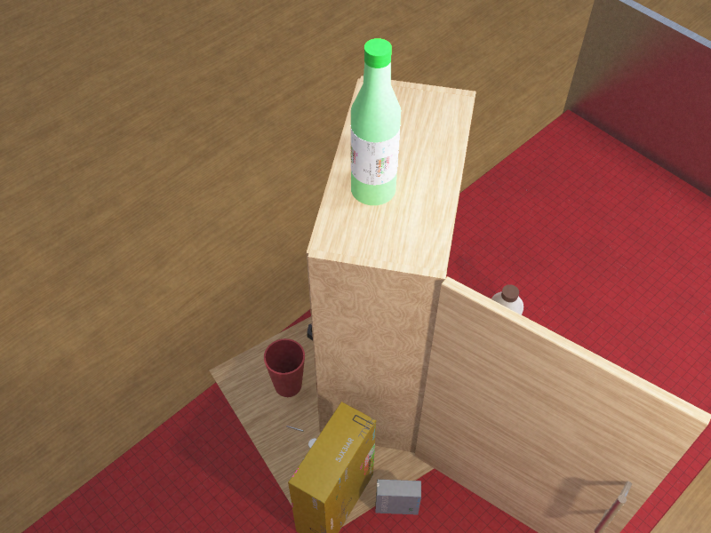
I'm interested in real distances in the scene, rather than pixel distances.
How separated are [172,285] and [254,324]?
0.287 meters

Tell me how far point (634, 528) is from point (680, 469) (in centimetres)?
14.3

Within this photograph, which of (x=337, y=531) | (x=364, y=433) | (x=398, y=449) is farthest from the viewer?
(x=398, y=449)

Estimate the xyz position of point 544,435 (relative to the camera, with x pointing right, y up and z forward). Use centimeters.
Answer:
(25.5, -22.9, 108.7)

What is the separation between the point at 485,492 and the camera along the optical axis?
1.327 m

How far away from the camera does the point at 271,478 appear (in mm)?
1373

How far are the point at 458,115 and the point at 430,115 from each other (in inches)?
1.56

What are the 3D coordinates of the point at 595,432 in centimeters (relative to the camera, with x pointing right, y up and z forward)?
(30.0, -20.8, 100.8)

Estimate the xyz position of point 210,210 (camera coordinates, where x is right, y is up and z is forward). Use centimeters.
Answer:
(-46.2, 17.7, 255.5)

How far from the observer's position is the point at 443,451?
1311 mm

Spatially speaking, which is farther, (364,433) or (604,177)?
(604,177)

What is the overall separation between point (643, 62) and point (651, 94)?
0.074m

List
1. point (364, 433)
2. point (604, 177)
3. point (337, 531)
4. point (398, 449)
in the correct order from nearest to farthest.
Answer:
point (364, 433)
point (337, 531)
point (398, 449)
point (604, 177)

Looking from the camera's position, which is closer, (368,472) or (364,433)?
(364,433)

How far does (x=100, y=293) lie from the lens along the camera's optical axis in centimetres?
236.4

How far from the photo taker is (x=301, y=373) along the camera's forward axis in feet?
4.641

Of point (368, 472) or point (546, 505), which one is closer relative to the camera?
point (546, 505)

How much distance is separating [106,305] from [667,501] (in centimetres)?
161.9

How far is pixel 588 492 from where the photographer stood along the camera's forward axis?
1.125m

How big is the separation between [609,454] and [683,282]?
714 mm

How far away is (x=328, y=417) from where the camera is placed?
4.444ft

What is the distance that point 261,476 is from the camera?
4.509ft

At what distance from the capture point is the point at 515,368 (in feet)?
3.323
